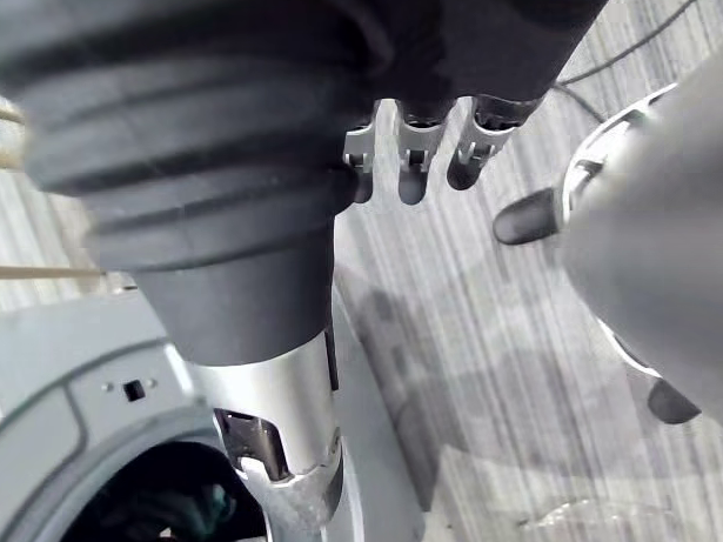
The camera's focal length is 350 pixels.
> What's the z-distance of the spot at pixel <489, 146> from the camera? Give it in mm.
143
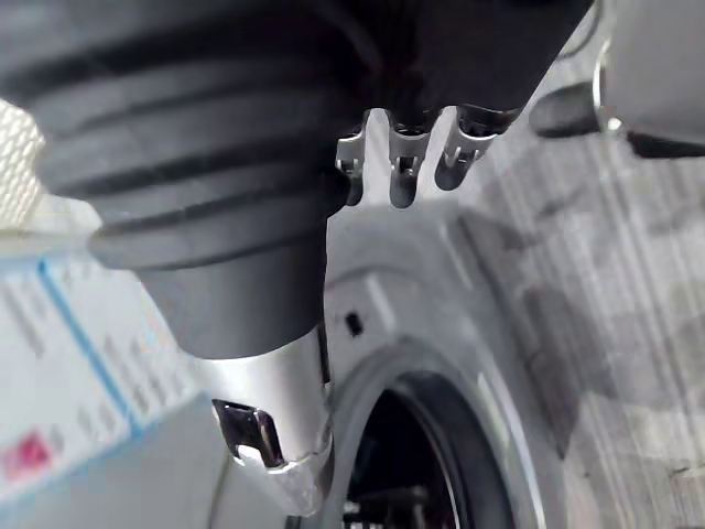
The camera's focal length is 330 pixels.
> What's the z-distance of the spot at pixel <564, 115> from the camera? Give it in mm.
475
